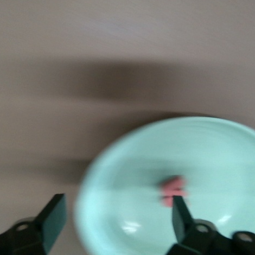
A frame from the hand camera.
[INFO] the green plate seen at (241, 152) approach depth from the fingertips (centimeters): 2.9
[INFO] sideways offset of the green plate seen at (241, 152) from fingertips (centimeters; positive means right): +10.9
